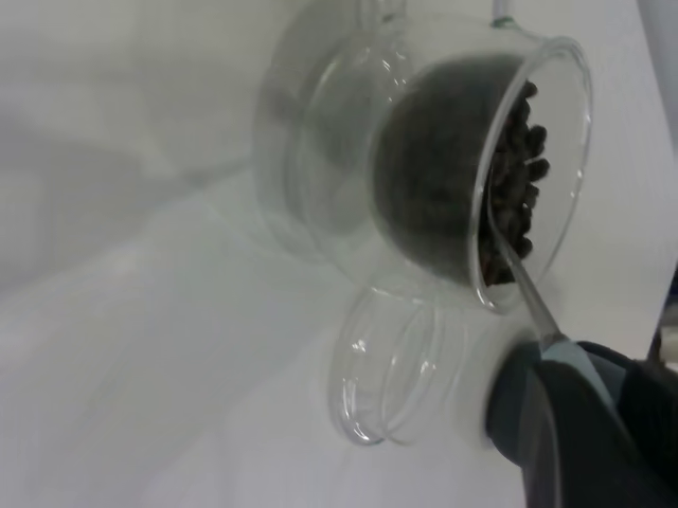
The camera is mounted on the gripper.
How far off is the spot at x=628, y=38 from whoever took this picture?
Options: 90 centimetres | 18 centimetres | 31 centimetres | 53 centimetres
53 centimetres
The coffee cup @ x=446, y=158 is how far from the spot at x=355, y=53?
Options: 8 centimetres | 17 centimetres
8 centimetres
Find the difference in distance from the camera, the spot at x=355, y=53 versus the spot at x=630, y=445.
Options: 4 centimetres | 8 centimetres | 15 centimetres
15 centimetres
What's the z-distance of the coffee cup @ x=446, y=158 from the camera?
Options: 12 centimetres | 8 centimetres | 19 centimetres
19 centimetres
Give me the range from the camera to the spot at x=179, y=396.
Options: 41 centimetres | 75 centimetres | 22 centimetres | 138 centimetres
22 centimetres
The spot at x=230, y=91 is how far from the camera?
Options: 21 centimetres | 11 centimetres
21 centimetres
